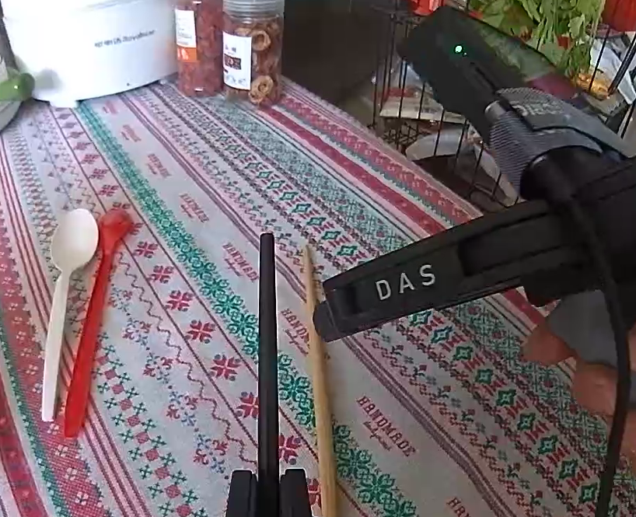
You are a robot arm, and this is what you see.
What distance separates the surface at column 210, row 262 from the camera?
(a) 47.7 centimetres
(b) 31.1 centimetres
Answer: b
What distance separates the surface at column 309, row 110 from the camera?
(a) 28.0 centimetres
(b) 49.3 centimetres
Answer: b
What distance separates the surface at column 48, row 468 from the camera?
(a) 19.4 centimetres
(b) 34.6 centimetres
(c) 10.9 centimetres
Answer: a
What distance separates the surface at column 288, row 276 from the camera?
(a) 15.1 centimetres
(b) 30.7 centimetres
Answer: b
What distance separates the surface at column 169, row 158 from the camera?
(a) 40.5 centimetres
(b) 128.0 centimetres
(c) 227.6 centimetres
(d) 72.0 centimetres
Answer: a
What distance separates the surface at column 117, row 434 from the camera?
(a) 21.4 centimetres
(b) 39.1 centimetres
Answer: a
